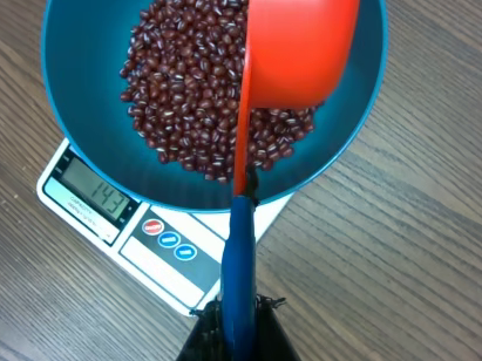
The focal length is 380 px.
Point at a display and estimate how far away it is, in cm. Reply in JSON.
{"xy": [89, 185], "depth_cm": 26.8}
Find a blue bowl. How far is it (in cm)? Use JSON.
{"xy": [94, 5], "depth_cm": 20.9}
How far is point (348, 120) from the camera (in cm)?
18.5
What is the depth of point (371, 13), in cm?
17.8
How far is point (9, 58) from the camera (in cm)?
29.5
